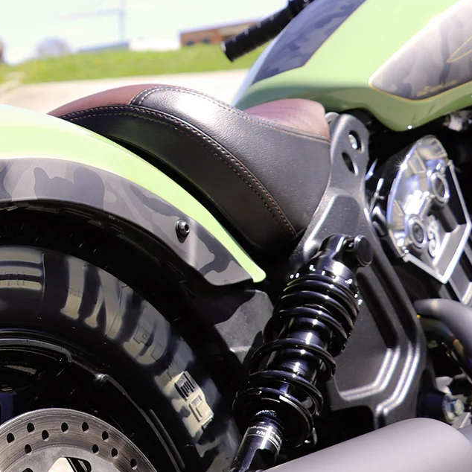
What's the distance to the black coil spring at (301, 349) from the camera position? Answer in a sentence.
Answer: Measured from the camera, the black coil spring at (301, 349) is 124.4 centimetres away.
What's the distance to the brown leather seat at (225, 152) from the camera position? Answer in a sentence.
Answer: Measured from the camera, the brown leather seat at (225, 152) is 128.3 centimetres away.
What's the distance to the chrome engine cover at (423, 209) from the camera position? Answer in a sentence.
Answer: Measured from the camera, the chrome engine cover at (423, 209) is 147.8 centimetres away.
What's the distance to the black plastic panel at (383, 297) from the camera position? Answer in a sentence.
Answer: Measured from the camera, the black plastic panel at (383, 297) is 140.1 centimetres away.
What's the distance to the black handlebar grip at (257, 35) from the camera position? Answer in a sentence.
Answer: Measured from the camera, the black handlebar grip at (257, 35) is 193.5 centimetres away.
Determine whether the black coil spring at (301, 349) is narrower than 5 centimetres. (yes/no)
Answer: no
